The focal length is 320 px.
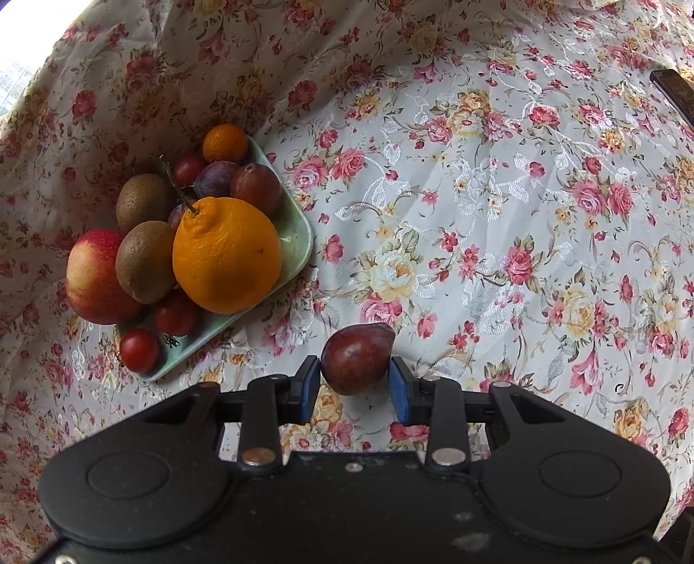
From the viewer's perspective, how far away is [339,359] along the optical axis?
0.433 ft

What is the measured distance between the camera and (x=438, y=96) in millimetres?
226

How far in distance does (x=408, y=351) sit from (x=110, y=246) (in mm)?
217

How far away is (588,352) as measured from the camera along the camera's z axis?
0.160m

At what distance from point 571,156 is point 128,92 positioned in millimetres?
332

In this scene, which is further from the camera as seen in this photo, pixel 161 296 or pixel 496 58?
pixel 496 58

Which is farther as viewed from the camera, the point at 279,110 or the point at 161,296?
the point at 279,110

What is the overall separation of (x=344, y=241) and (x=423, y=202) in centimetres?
5.7

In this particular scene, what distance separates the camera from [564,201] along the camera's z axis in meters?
0.184

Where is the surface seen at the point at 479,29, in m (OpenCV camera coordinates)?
(0.119, -0.247, 0.223)

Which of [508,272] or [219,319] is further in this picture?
[219,319]

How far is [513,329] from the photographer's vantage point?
0.569 ft

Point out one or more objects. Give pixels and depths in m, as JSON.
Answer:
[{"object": "dark plum", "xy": [357, 356], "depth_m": 0.131}, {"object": "green tray", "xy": [299, 233], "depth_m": 0.209}]

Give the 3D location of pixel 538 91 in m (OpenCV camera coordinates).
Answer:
(0.156, -0.166, 0.208)

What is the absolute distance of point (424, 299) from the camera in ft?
0.621

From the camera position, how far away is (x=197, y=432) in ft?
0.201

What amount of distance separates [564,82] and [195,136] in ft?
1.084

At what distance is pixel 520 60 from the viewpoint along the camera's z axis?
0.222m
